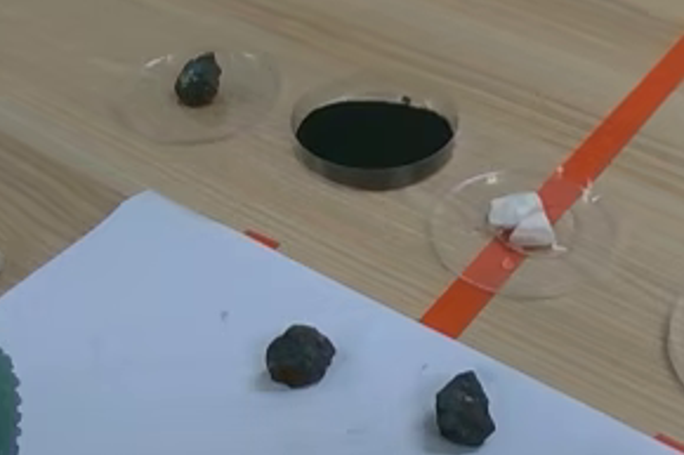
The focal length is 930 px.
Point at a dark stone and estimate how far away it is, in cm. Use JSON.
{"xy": [465, 420], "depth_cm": 36.4}
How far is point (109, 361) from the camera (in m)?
0.394
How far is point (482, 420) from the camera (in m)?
0.366
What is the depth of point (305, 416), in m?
0.380
